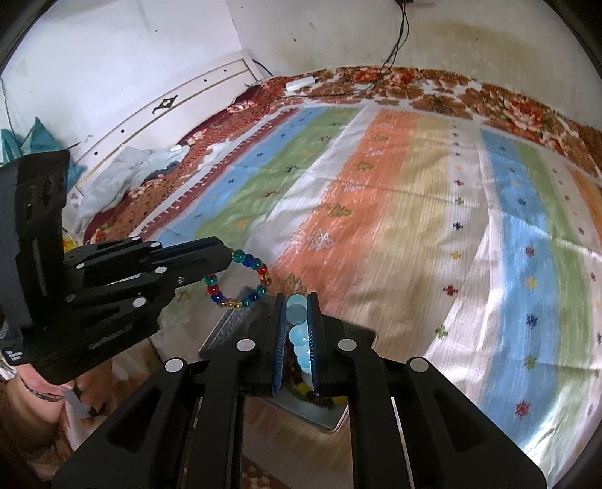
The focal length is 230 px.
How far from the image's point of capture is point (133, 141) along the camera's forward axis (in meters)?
0.70

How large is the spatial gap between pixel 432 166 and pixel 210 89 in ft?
3.52

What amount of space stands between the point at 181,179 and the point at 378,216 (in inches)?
21.45

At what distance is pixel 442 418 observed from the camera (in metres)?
0.04

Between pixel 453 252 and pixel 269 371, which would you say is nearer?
pixel 269 371

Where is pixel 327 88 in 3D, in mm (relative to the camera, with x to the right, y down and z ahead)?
(118, -666, 807)

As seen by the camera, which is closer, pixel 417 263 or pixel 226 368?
pixel 226 368

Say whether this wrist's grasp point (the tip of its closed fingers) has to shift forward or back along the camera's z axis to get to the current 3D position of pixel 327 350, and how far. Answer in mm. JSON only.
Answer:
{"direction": "back", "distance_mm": 52}

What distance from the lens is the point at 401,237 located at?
30.2 centimetres

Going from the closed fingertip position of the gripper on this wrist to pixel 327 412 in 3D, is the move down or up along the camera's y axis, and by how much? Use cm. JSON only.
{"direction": "down", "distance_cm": 12.3}

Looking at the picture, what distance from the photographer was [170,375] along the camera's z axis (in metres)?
0.06

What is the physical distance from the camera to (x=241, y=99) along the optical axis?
3.131 ft

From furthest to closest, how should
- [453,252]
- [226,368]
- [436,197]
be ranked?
[436,197], [453,252], [226,368]

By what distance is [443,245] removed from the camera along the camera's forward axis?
0.27 metres

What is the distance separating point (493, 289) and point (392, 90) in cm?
79.8

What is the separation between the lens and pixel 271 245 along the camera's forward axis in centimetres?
34.1

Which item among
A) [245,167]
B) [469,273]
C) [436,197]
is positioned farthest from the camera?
[245,167]

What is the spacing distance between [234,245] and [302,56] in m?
1.12

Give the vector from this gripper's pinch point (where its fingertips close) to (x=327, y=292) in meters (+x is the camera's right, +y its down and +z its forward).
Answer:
(0.032, 0.019, 0.147)

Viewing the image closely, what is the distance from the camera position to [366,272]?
11.06 inches

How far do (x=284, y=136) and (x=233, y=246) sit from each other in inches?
15.64

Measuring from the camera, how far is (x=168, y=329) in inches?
10.43

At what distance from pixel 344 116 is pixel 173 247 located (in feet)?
2.13

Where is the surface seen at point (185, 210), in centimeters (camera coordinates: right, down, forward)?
(-25.6, -8.2, 47.0)

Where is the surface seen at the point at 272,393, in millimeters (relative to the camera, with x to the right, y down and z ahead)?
(-9, 48, 65)

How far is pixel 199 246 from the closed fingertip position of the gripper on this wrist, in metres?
0.08

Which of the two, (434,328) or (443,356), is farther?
(434,328)
